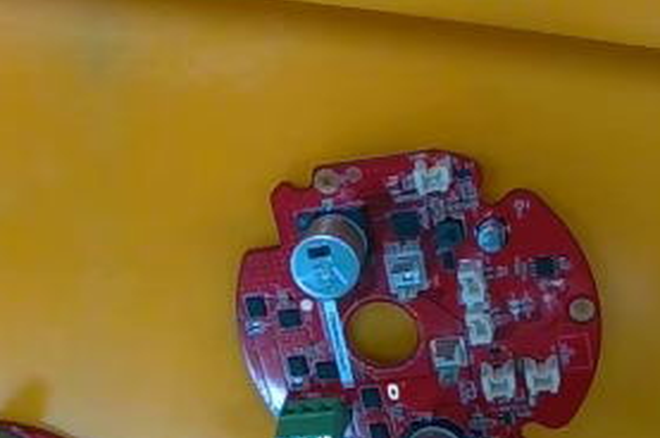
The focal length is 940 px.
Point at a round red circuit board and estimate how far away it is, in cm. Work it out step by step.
Pixel: (506, 317)
Opposite edges: (239, 317), (599, 317)
Apparent size = 599 - 239 = 360 px
Actual size ≈ 9.0 cm
Distance = focal length · actual size / apparent size = 940 · 9.0 / 360 = 23.5 cm
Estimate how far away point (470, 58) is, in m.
0.222
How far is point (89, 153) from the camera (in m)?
0.227
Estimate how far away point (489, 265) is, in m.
0.226
